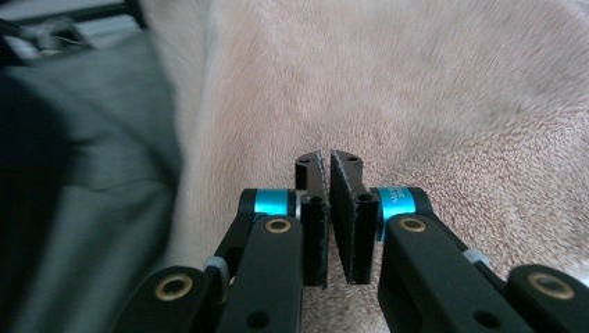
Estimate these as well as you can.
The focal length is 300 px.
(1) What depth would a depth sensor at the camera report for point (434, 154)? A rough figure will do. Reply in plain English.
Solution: It's 164 mm away.
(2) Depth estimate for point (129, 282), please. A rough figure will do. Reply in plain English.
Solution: Approximately 220 mm.
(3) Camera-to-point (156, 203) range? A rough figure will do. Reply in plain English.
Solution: It's 263 mm away.
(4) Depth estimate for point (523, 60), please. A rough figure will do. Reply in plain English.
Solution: I'd say 196 mm.
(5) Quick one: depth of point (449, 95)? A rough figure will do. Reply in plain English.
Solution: About 182 mm.
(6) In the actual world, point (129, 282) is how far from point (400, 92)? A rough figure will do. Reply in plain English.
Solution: Estimated: 230 mm.
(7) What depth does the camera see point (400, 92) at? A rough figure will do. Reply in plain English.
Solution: Approximately 184 mm.
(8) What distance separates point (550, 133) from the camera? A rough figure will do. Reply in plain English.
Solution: I'd say 166 mm.
